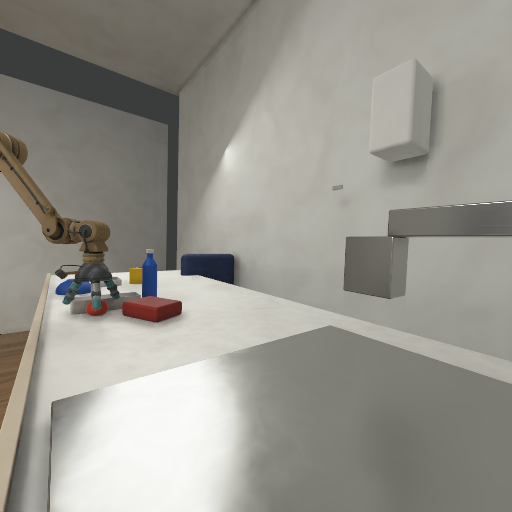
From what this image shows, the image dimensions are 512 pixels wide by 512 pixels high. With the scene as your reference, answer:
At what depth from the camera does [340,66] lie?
1.36 metres

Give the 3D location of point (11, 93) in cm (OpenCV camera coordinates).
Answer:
(-283.2, -188.2, 297.9)

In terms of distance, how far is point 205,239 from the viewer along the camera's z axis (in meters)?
2.62

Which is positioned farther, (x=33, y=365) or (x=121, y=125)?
(x=121, y=125)

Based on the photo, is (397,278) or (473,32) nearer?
(397,278)

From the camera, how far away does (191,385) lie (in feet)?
1.36

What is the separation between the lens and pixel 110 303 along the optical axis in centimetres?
91.8

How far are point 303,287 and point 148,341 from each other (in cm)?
108.4

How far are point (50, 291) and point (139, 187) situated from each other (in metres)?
3.03

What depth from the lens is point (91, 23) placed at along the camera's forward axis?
7.191 feet

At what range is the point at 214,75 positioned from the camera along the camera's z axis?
2453 mm

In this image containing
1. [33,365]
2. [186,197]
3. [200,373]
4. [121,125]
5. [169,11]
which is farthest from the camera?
[121,125]

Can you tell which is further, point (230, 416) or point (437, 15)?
point (437, 15)

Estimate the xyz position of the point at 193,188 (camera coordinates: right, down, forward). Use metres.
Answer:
(-0.692, -0.747, 2.847)

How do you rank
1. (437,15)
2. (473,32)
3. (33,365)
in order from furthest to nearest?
(437,15) → (473,32) → (33,365)

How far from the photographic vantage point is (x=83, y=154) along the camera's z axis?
11.247 ft

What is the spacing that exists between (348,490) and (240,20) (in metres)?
2.85

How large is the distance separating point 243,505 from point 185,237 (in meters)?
2.96

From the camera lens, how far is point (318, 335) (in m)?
0.66

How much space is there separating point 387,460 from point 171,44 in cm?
318.9

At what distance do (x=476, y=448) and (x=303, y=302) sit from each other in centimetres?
127.7

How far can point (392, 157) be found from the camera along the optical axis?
1.07m

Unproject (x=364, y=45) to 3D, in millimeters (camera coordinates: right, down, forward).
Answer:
(530, -1028, 1256)
